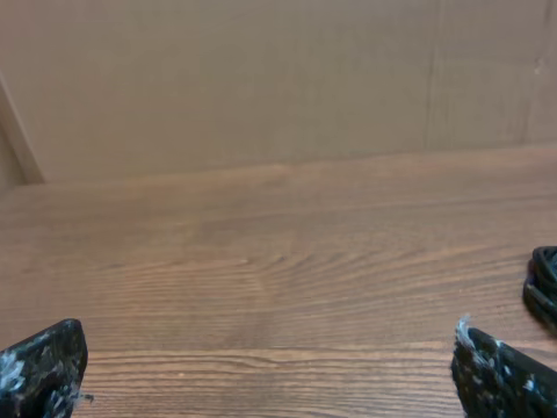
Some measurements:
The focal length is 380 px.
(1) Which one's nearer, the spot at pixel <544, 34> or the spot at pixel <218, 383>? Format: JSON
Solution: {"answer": "spot at pixel <218, 383>"}
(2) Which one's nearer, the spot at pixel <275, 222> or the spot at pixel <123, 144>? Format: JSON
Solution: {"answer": "spot at pixel <275, 222>"}
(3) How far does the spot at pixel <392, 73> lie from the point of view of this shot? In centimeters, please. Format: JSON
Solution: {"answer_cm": 54.8}
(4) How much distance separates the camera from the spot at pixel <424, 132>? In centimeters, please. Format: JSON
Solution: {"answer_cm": 58.8}
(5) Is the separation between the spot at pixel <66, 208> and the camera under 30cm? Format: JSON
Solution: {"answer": false}
